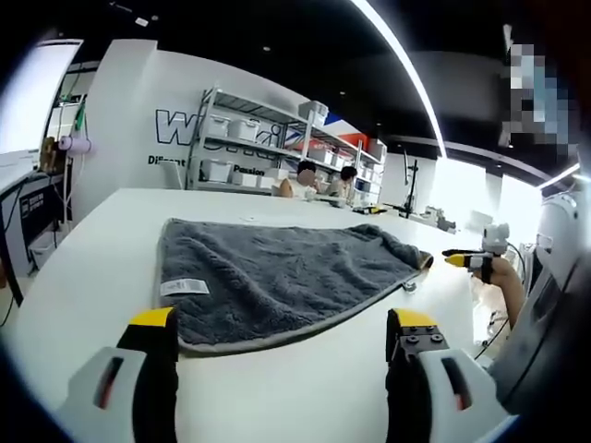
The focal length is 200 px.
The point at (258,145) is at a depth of 2.18 m.
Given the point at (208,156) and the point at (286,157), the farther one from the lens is the point at (286,157).
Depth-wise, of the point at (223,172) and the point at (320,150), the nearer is the point at (223,172).
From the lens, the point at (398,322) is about 0.08 m away.
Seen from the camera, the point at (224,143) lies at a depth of 2.47 m.
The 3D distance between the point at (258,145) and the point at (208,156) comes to 0.78 m.
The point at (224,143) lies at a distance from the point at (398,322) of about 2.83 m.
